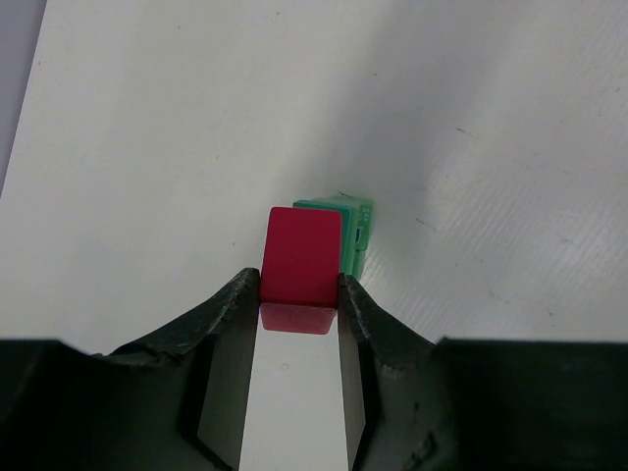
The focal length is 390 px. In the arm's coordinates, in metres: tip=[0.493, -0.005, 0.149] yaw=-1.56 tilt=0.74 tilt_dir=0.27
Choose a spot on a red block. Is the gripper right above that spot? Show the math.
Red block: at (301, 254)
Going straight down, the gripper lands at: (298, 282)
Gap right in the picture ≈ 0.001 m
Gap up in the picture ≈ 0.011 m
Picture right, in the arm's axes = (cos(yaw), sin(yaw)) = (cos(-1.56), sin(-1.56)) = (0.011, -1.000)
Picture up, in the arm's axes = (-sin(yaw), cos(yaw)) = (1.000, 0.011)
Move = gap right · picture right + gap up · picture up = 0.001 · (0.011, -1.000) + 0.011 · (1.000, 0.011) = (0.011, -0.001) m
New position = tip + move = (0.493, -0.005) + (0.011, -0.001) = (0.504, -0.006) m
Distance to move = √(0.011² + (-0.001)²) = 0.011 m
Lined up (within 0.02 m)? 0.011 < 0.02, so yes
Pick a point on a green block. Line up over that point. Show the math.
Green block: at (356, 210)
Going straight down, the gripper lands at: (298, 282)
Gap right in the picture ≈ 0.011 m
Gap up in the picture ≈ 0.021 m
Picture right, in the arm's axes = (cos(yaw), sin(yaw)) = (cos(-1.56), sin(-1.56)) = (0.011, -1.000)
Picture up, in the arm's axes = (-sin(yaw), cos(yaw)) = (1.000, 0.011)
Move = gap right · picture right + gap up · picture up = 0.011 · (0.011, -1.000) + 0.021 · (1.000, 0.011) = (0.021, -0.011) m
New position = tip + move = (0.493, -0.005) + (0.021, -0.011) = (0.514, -0.016) m
Distance to move = √(0.021² + (-0.011)²) = 0.024 m
Already lined up (within 0.02 m)? 0.024 ≥ 0.02, so no
